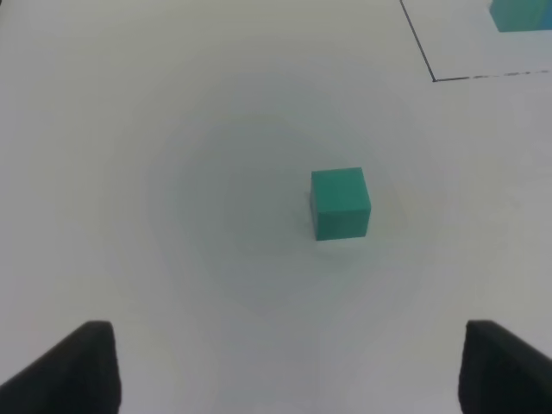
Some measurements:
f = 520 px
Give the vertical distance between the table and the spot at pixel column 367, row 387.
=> Approx. 0.0 cm
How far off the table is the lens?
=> Approx. 36.3 cm
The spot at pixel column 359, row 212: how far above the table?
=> Approx. 3.8 cm
